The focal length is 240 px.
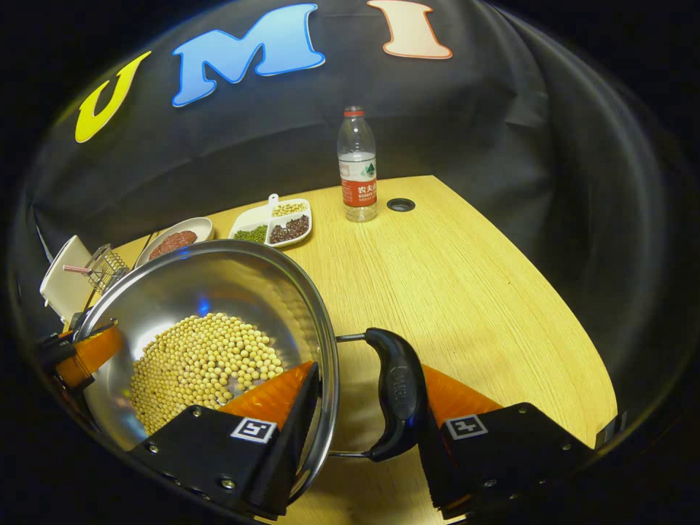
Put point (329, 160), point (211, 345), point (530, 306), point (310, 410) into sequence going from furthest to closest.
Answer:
point (329, 160)
point (530, 306)
point (211, 345)
point (310, 410)

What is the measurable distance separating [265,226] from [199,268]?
0.731 feet

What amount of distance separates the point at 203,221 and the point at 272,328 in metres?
0.417

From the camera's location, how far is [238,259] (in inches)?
7.80

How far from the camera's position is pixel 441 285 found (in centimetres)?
26.9

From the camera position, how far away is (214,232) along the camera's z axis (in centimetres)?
42.3

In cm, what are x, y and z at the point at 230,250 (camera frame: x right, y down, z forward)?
(-11.2, -1.3, 19.8)

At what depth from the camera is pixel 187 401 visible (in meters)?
0.132

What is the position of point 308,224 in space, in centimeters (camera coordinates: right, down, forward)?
(-7.3, -7.6, 40.0)

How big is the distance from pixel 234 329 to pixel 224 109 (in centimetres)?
49.9

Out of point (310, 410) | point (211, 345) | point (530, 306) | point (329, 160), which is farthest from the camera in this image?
point (329, 160)

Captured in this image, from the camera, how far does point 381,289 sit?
27.9 centimetres

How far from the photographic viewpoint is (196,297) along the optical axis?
21.7 centimetres

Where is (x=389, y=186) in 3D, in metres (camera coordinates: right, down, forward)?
(0.093, -0.205, 0.522)

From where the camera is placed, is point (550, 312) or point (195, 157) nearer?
point (550, 312)

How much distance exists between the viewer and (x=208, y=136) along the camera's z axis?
381 millimetres

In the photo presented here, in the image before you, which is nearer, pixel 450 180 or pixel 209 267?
pixel 209 267

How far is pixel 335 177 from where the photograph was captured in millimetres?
534

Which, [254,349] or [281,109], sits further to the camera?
[281,109]

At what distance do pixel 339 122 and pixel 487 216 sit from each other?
475 mm

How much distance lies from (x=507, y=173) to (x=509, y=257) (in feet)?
1.161

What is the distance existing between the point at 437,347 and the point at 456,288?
0.092 metres

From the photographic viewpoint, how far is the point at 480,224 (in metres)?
0.362
